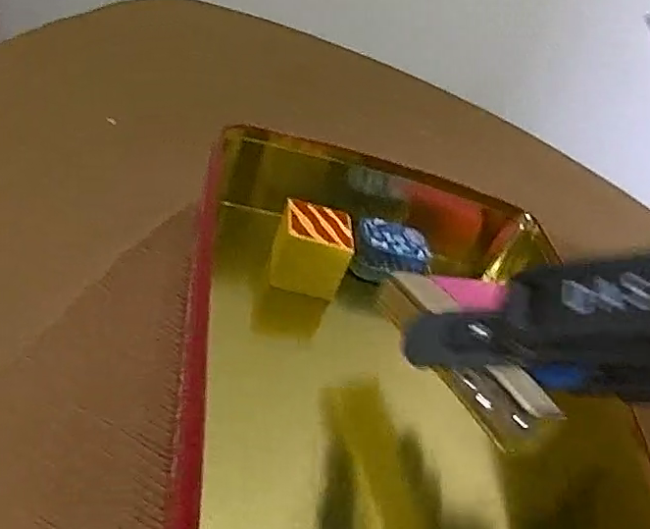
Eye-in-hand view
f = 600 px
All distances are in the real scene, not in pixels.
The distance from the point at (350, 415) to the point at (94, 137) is twenty-four centimetres.
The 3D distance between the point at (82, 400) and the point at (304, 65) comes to forty-two centimetres.
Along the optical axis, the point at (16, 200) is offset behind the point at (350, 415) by five centimetres.
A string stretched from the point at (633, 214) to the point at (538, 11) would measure twenty-two centimetres.
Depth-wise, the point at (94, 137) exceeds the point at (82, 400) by fourteen centimetres.
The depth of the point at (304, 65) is fifty-five centimetres.
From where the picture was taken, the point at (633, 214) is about fifty-five centimetres away.
